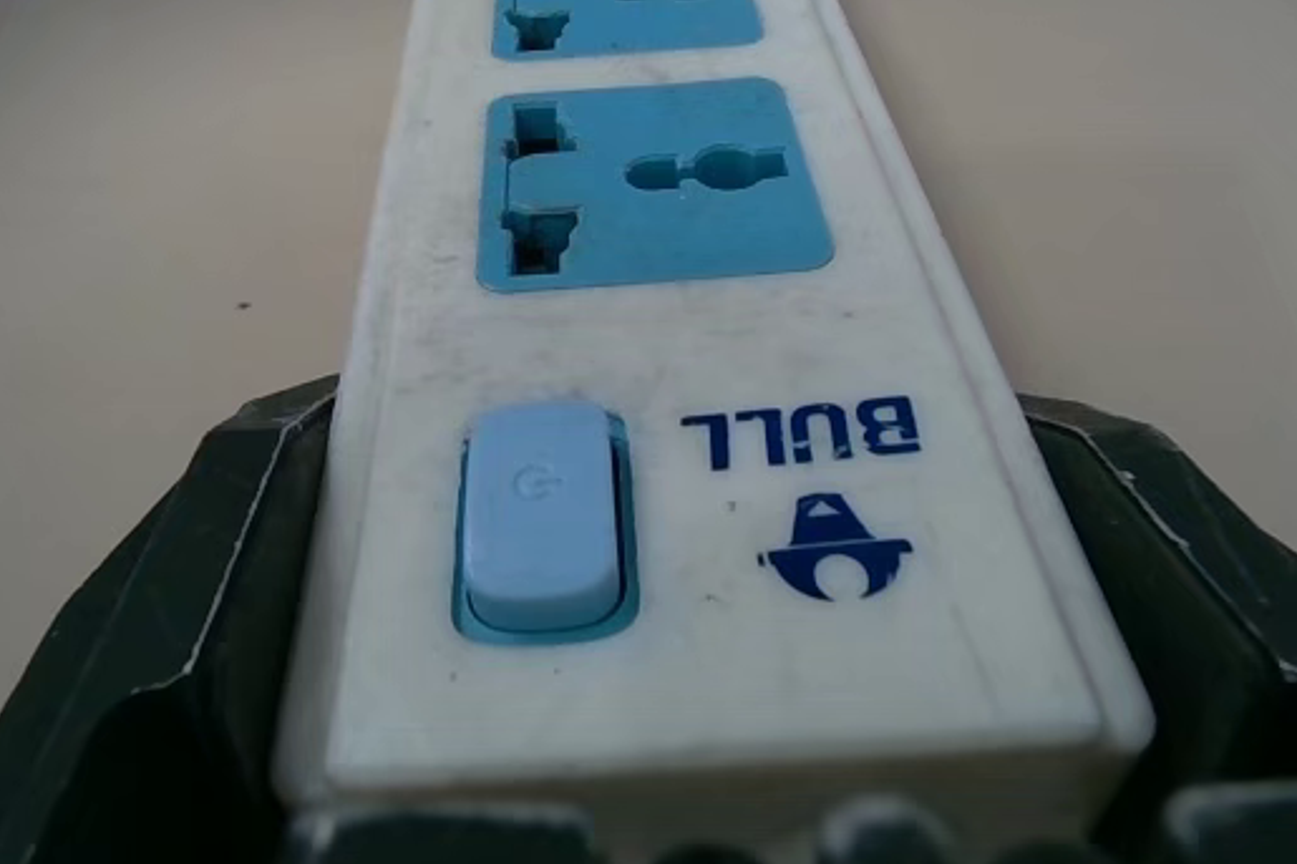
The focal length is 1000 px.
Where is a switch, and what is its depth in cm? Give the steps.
Position in the image: (537, 520)
Edges: (533, 405), (544, 629)
Size in pixels = √((544 − 533)² + (629 − 405)²) = 224 px
Physical size ≈ 1.6 cm
Depth = focal length × physical size / size in pixels = 1000 × 1.6 / 224 = 7.1 cm
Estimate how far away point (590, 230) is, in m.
0.091
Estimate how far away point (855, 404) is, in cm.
7.5
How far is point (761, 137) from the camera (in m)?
0.101
